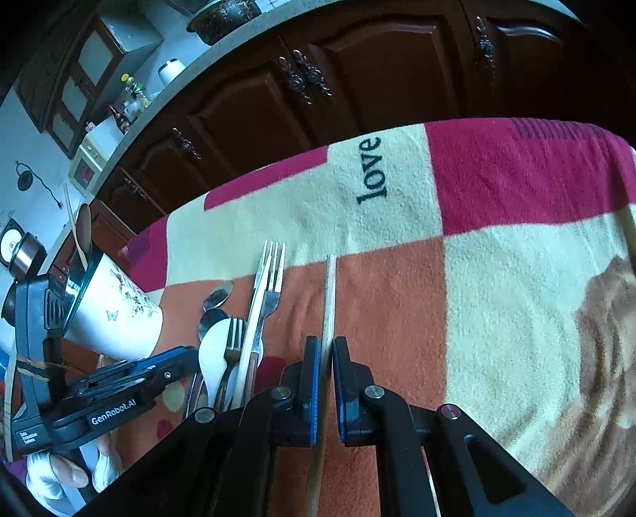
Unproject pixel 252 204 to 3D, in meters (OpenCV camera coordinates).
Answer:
(-0.067, -0.077, 0.227)

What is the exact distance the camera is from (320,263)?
7.56 inches

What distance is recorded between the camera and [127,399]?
9.3 centimetres

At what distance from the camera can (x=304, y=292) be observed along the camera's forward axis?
187 mm

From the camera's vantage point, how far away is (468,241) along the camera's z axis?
5.50 inches

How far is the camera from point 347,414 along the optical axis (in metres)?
0.070

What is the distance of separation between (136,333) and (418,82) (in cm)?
66.5

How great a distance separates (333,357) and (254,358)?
0.259ft

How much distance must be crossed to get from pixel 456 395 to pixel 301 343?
0.105 meters

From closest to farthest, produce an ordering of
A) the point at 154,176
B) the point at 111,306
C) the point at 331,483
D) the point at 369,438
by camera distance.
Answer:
the point at 369,438 → the point at 331,483 → the point at 111,306 → the point at 154,176

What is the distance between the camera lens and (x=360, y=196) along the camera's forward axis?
17.9 cm

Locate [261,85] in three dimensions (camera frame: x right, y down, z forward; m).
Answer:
(-0.140, -0.469, 0.432)

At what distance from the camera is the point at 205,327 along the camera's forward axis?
20.0cm

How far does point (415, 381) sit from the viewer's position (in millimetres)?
120

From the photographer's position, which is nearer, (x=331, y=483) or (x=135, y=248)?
(x=331, y=483)

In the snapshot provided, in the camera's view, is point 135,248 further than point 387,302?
Yes

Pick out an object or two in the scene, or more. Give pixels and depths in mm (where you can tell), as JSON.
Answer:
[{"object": "wooden spoon", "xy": [83, 235]}, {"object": "white butterfly-print holder", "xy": [115, 313], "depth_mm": 193}]

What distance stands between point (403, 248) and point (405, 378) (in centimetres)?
8.7
